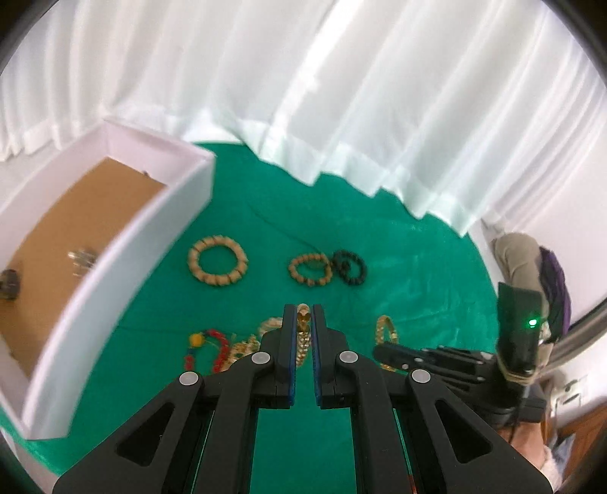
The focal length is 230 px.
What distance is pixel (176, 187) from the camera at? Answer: Around 273 millimeters.
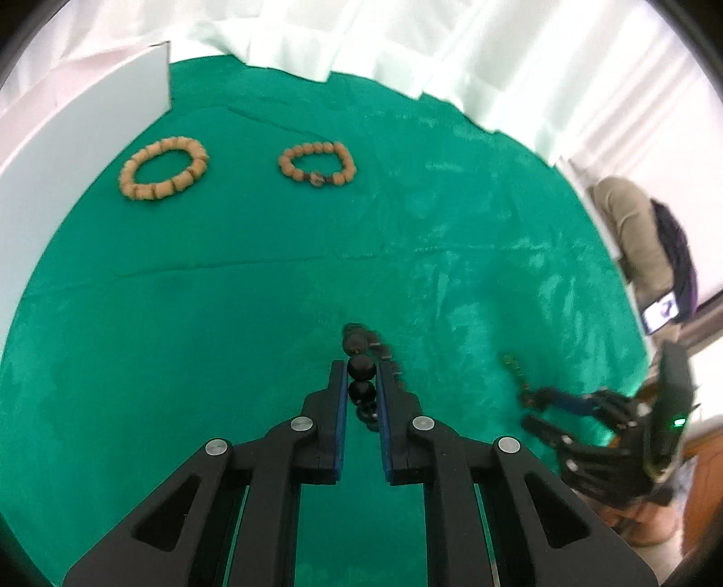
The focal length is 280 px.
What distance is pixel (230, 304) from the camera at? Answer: Around 170 millimeters.
